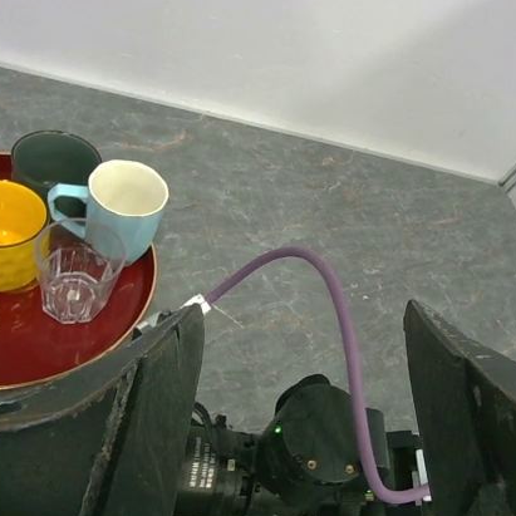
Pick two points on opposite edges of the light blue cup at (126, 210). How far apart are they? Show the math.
Actual span ≈ 9.3 cm
Edge pixels: (74, 184), (157, 226)
Apparent span = sqrt((157 - 74)^2 + (226 - 184)^2) = 93 px
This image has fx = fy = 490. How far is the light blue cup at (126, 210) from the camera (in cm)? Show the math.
Distance = focal length * actual span / apparent span = 490 * 9.3 / 93 = 49.0 cm
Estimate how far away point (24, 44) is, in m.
0.721
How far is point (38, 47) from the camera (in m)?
0.726
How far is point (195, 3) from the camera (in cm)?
72.6
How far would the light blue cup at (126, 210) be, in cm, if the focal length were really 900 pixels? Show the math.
Distance = focal length * actual span / apparent span = 900 * 9.3 / 93 = 90.0 cm
